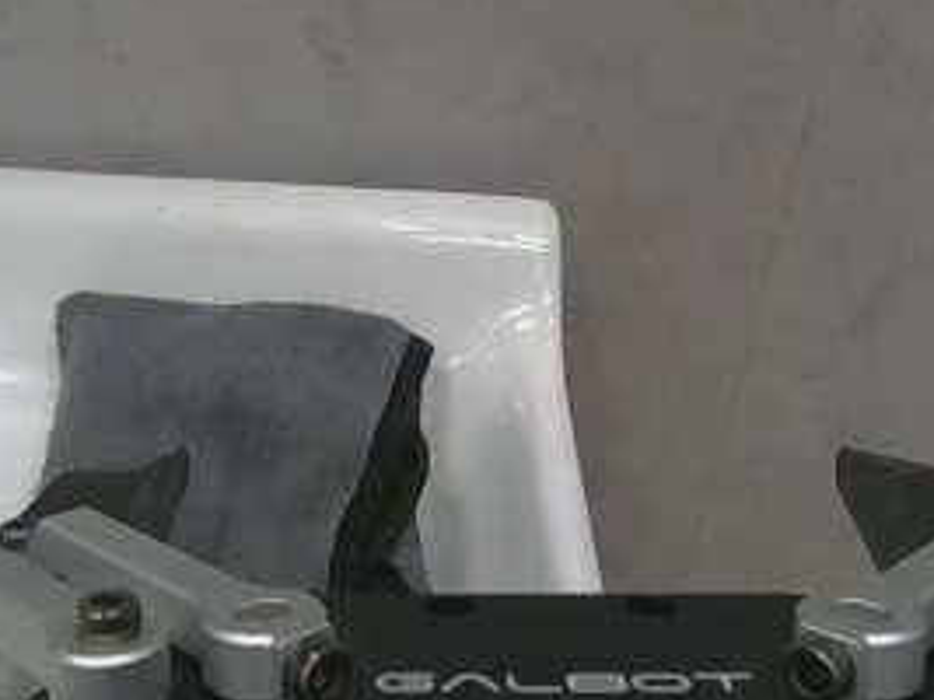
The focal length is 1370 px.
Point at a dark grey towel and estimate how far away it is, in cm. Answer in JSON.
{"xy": [243, 432], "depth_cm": 35.2}
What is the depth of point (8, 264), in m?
0.412
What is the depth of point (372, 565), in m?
0.317
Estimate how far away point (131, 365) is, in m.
0.372
